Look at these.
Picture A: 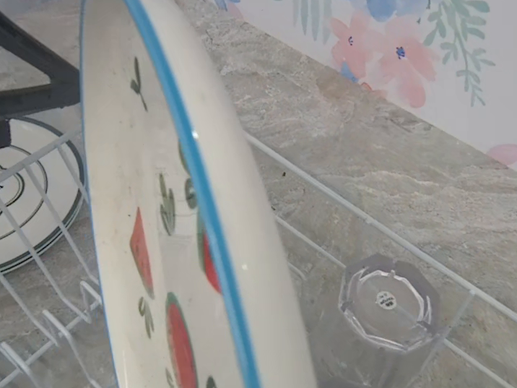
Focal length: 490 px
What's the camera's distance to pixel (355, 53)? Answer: It's roughly 619 millimetres from the lens.
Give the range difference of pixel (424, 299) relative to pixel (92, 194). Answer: 72 millimetres behind.
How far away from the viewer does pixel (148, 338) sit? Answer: Approximately 204 millimetres.
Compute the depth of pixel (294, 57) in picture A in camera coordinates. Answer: About 656 millimetres.
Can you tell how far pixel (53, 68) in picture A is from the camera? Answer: 255 millimetres from the camera.
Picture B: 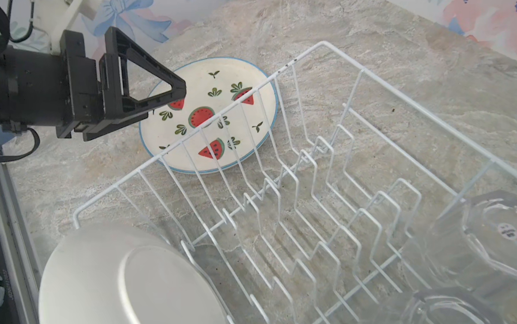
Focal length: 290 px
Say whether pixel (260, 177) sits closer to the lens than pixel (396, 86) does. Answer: yep
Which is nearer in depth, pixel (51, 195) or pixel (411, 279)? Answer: Pixel (411, 279) is closer.
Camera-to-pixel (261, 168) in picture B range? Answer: 407 millimetres from the camera.
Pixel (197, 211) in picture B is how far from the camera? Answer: 373 millimetres or so.
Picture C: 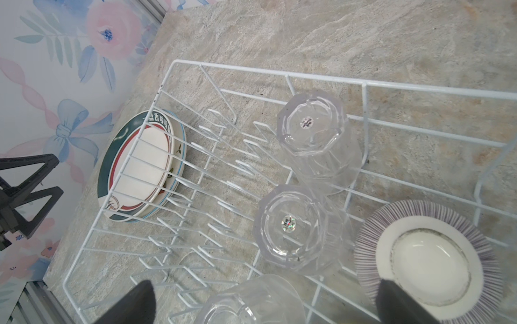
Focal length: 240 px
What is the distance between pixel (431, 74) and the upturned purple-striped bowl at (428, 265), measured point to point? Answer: About 231 millimetres apart.
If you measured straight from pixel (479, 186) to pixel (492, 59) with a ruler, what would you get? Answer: Best guess: 145 millimetres.
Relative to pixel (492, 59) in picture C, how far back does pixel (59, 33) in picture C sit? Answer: Around 284 millimetres, I think.
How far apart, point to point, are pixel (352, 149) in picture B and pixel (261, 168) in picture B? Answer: ~127 millimetres
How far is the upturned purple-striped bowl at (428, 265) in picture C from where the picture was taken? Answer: About 167 millimetres.
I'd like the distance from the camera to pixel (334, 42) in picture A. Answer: It's about 631 millimetres away.
